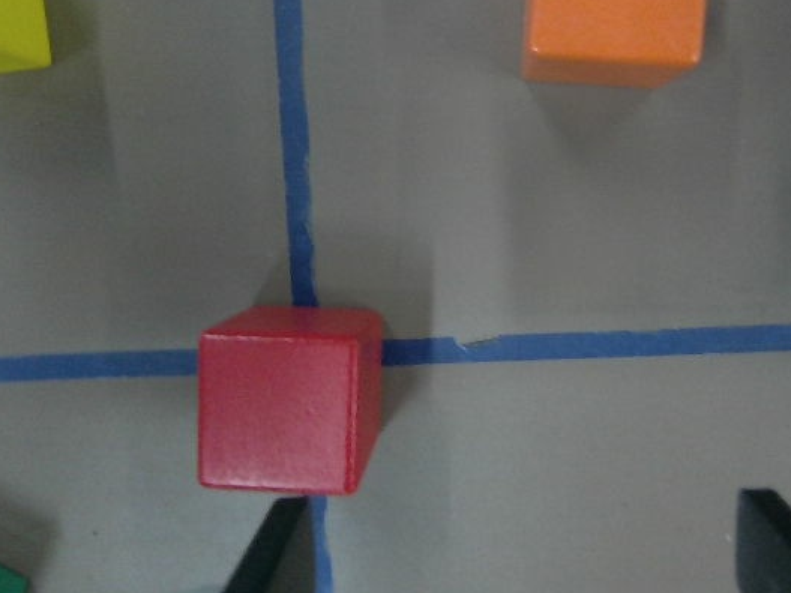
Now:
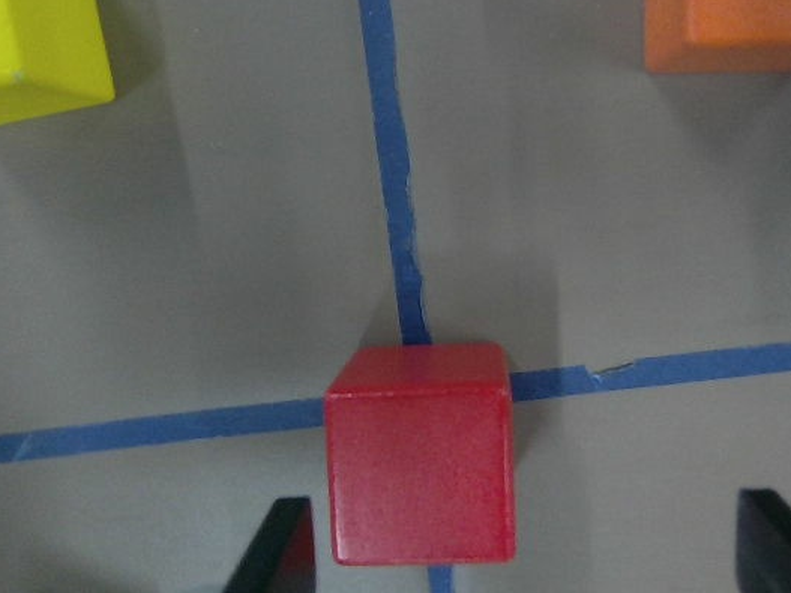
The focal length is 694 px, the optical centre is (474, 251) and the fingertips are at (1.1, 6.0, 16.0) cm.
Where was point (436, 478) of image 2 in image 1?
[294, 417]
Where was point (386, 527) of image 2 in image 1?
[247, 457]
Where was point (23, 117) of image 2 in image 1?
out of view
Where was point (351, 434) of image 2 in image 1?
[221, 372]
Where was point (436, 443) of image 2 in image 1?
[295, 386]
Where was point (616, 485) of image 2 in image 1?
[474, 447]
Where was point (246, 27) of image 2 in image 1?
[172, 10]
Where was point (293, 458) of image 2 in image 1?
[187, 401]
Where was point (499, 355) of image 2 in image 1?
[375, 320]
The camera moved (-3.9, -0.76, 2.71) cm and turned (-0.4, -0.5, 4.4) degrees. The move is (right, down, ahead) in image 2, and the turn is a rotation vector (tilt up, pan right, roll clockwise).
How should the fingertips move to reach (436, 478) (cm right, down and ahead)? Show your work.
In image 1: (294, 417)
Lens distortion: small
With the camera's turn undone = (294, 417) rotated by (0.4, 0.5, -4.4) degrees = (314, 425)
Parallax in x = 314 − 436 = -122 px
Pixels from centre = 314 − 474 = -160 px
Depth = (focal length × move right − pixels from centre × move ahead) ÷ parallax = (694 × (-3.9) − (-160) × 2.71) ÷ (-122) = (-2706.6 − (-433.6)) ÷ (-122) = -2273 ÷ (-122) = 18.6 cm
Right of the camera = (x − centre x) × depth ÷ focal length = (436 − 474) × 18.6 ÷ 694 = -1.0 cm
Down from the camera = (y − centre y) × depth ÷ focal length = (478 − 251) × 18.6 ÷ 694 = 6.1 cm
From the fingertips = (right, down, depth) − fingertips = (-1.0, 6.1, 18.6) − (1.1, 6.0, 16.0) = (-2.1, 0.1, 2.6) cm
Would closing now pinch that exact spot? no
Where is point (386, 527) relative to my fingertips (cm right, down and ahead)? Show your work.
In image 1: (247, 457)
Lens distortion: small
With the camera's turn undone = (247, 457) rotated by (0.4, 0.5, -4.4) degrees = (270, 468)
Parallax in x = 270 − 386 = -116 px
Pixels from centre = 270 − 474 = -204 px
Depth = (focal length × move right − pixels from centre × move ahead) ÷ parallax = (694 × (-3.9) − (-204) × 2.71) ÷ (-116) = (-2706.6 − (-552.84)) ÷ (-116) = -2153.76 ÷ (-116) = 18.6 cm
Right of the camera = (x − centre x) × depth ÷ focal length = (386 − 474) × 18.6 ÷ 694 = -2.4 cm
Down from the camera = (y − centre y) × depth ÷ focal length = (527 − 251) × 18.6 ÷ 694 = 7.4 cm
From the fingertips = (right, down, depth) − fingertips = (-2.4, 7.4, 18.6) − (1.1, 6.0, 16.0) = (-3.5, 1.4, 2.6) cm
Would closing now pinch that exact spot? no
